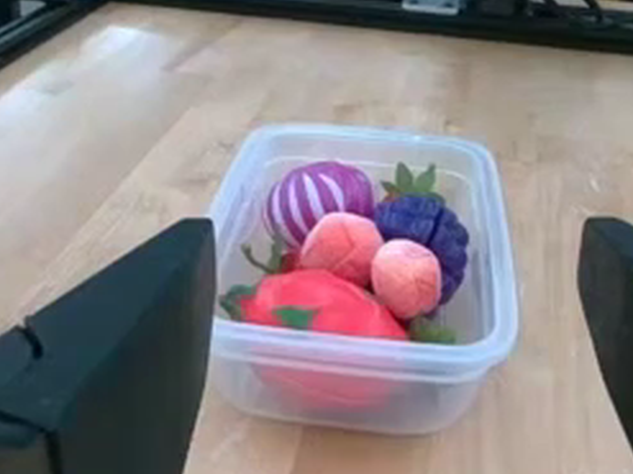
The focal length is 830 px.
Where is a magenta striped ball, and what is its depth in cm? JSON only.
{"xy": [326, 188], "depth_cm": 37.8}
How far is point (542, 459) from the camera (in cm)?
29.6
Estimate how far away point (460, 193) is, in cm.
40.7
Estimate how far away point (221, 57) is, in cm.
65.6
